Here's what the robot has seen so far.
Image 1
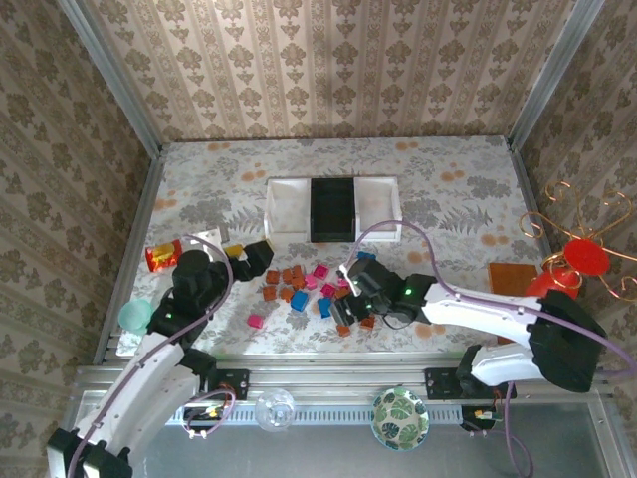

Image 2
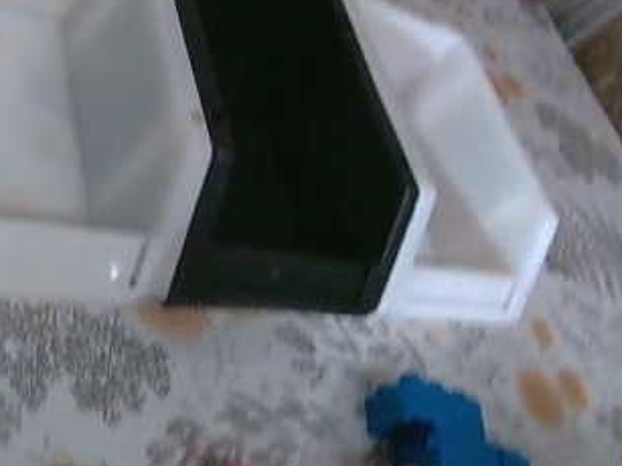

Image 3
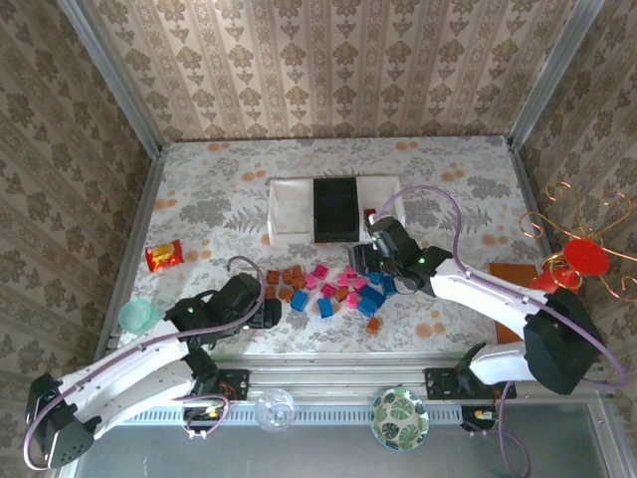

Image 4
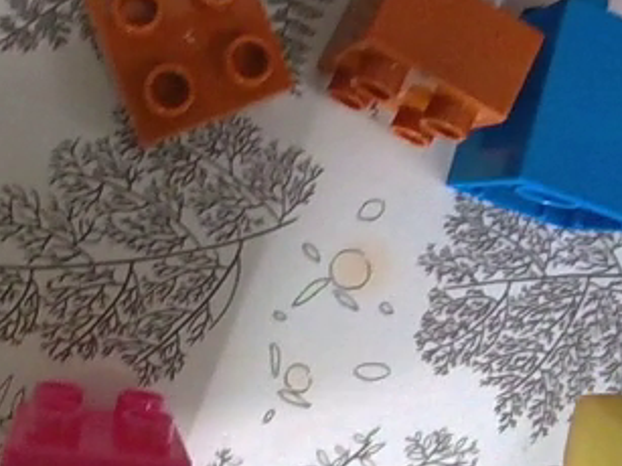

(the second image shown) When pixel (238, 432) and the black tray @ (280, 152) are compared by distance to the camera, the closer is pixel (238, 432).
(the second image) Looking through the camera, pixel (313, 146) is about 17.0 in away.
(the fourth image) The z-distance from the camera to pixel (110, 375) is 6.4 in.
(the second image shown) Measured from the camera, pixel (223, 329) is 14.3 in away.
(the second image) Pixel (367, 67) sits 16.3 in from the camera.
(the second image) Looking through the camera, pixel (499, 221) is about 19.2 in away.
